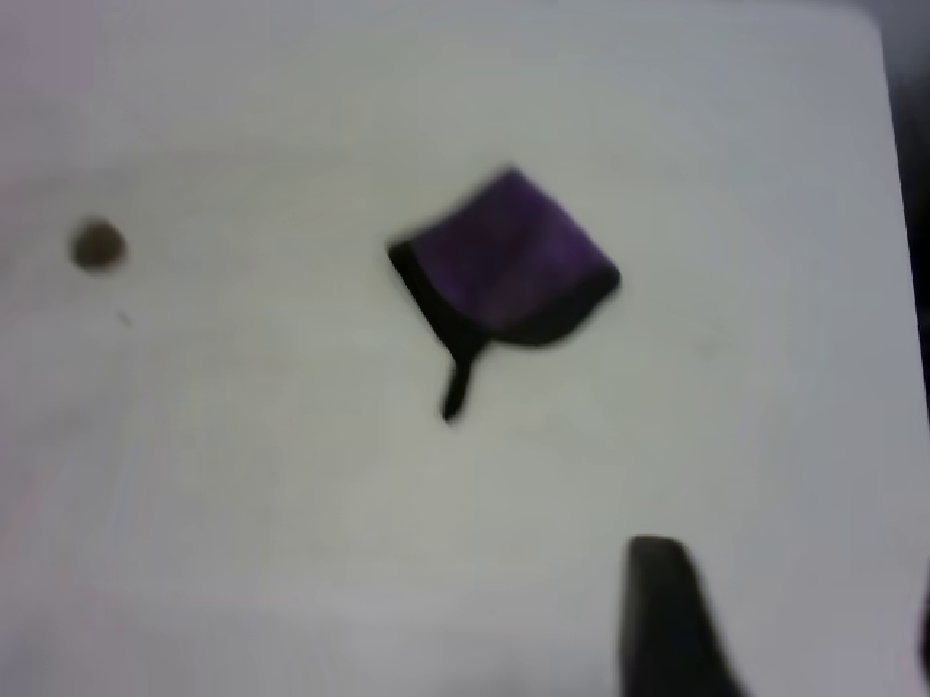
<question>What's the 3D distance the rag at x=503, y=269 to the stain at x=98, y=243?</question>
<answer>263 mm</answer>
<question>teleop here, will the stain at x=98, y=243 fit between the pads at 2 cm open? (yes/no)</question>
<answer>No</answer>
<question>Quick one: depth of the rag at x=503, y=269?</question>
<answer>574 mm</answer>
